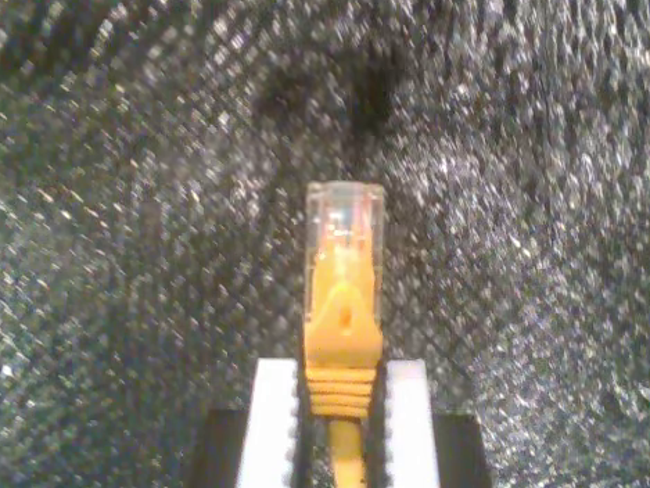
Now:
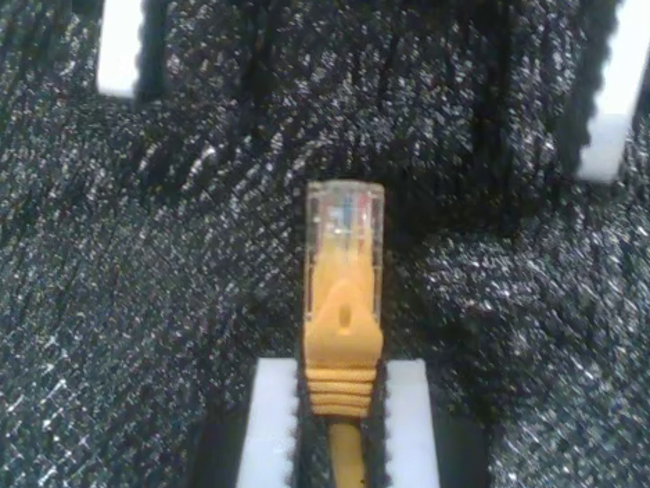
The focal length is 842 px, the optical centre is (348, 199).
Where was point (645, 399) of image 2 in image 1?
[583, 277]
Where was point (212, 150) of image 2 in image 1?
[123, 10]
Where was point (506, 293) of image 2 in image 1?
[442, 167]
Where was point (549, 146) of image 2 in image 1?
[493, 7]
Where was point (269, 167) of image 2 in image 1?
[187, 30]
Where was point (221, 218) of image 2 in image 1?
[135, 87]
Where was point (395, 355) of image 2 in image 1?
hidden
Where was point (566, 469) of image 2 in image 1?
[499, 348]
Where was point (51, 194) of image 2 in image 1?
out of view
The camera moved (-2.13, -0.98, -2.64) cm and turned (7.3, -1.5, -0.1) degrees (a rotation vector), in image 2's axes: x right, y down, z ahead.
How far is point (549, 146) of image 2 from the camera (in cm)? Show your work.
Match in image 1: (493, 7)
Lens distortion: small
Without the rotation = (493, 7) rotated by (-7.3, 1.5, 0.1) degrees = (513, 117)
Shift in x = 513 - 549 = -36 px
Pixels from centre = 513 - 348 = 165 px
Depth = (focal length × move right - pixels from centre × move ahead) / shift = (842 × (-2.13) - 165 × (-2.64)) / (-36) = (-1793.46 - (-435.6)) / (-36) = -1357.86 / (-36) = 37.7 cm
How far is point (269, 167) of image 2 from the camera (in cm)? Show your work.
Match in image 1: (187, 30)
Lens distortion: small
Without the rotation = (187, 30) rotated by (-7.3, 1.5, 0.1) degrees = (213, 140)
Shift in x = 213 - 269 = -56 px
Pixels from centre = 213 - 348 = -135 px
Depth = (focal length × move right - pixels from centre × move ahead) / shift = (842 × (-2.13) - (-135) × (-2.64)) / (-56) = (-1793.46 - 356.4) / (-56) = -2149.86 / (-56) = 38.4 cm
